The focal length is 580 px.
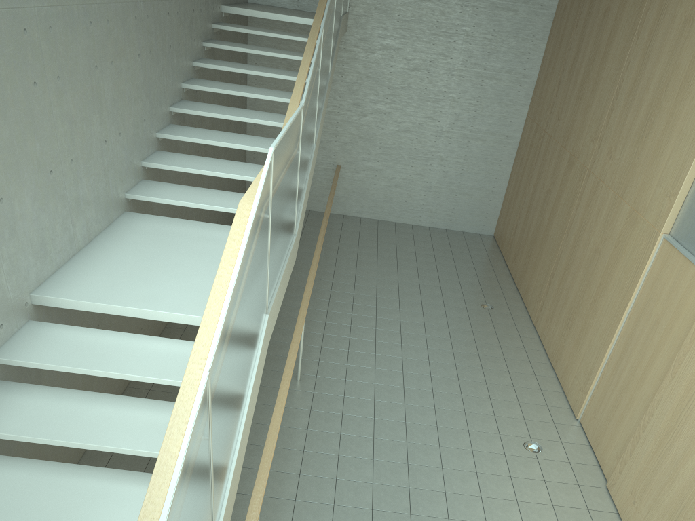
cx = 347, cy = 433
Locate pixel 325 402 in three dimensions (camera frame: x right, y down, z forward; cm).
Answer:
(-23, -31, 595)

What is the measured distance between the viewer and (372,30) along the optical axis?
906 cm

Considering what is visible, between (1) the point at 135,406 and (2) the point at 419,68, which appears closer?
(1) the point at 135,406

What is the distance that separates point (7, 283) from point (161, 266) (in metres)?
1.13

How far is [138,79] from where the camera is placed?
16.7 ft

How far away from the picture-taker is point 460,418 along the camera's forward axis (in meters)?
6.01

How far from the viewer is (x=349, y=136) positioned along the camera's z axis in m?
9.99

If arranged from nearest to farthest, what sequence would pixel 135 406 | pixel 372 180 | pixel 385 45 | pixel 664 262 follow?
pixel 135 406, pixel 664 262, pixel 385 45, pixel 372 180

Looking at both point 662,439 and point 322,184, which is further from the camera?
point 322,184

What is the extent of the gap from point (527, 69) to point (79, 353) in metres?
9.05

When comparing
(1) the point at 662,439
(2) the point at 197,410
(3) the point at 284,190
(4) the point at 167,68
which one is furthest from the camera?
(4) the point at 167,68

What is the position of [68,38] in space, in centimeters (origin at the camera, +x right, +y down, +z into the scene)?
(-186, -263, 384)

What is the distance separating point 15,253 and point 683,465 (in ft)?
15.7

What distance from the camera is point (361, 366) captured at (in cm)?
660

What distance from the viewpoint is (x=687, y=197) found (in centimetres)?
480

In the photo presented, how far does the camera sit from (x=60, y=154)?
3.93 m

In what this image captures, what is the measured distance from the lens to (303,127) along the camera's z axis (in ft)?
15.1

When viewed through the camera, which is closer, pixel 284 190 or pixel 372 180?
pixel 284 190

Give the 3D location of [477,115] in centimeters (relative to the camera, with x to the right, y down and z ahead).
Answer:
(219, -534, 970)

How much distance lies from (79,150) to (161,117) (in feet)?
6.33

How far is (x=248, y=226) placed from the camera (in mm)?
2772

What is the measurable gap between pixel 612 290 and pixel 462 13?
5.96 m

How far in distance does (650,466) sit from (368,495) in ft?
7.64
